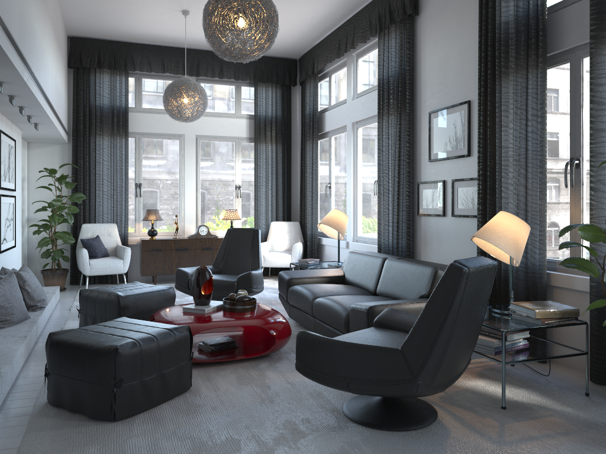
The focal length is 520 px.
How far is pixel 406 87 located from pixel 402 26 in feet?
2.04

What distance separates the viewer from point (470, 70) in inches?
171

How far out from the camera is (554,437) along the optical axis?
2.37 m

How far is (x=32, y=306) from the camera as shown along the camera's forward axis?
452 cm

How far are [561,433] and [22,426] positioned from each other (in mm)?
2534

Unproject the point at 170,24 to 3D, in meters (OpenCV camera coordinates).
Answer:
(-1.65, -2.25, 6.50)

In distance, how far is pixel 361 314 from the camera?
3.33 m

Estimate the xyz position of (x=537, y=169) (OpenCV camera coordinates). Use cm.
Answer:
(159, -25, 355)

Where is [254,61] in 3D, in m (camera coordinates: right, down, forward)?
(-0.71, -2.14, 7.73)

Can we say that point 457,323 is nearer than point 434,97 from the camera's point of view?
Yes

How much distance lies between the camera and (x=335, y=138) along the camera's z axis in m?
7.09

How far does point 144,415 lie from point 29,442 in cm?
52

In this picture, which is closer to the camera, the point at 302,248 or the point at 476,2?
the point at 476,2

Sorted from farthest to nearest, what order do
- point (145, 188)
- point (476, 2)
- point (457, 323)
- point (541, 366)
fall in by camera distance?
1. point (145, 188)
2. point (476, 2)
3. point (541, 366)
4. point (457, 323)

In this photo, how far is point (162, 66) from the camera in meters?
7.28

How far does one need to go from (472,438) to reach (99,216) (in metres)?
5.92

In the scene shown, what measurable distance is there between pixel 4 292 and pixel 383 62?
4095 millimetres

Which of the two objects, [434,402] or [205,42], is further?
[205,42]

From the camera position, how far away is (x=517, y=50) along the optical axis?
3.68 metres

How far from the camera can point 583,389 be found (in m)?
3.01

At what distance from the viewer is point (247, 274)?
4842 millimetres

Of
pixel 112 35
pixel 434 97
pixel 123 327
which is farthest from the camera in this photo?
pixel 112 35

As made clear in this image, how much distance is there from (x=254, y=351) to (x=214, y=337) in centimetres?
51
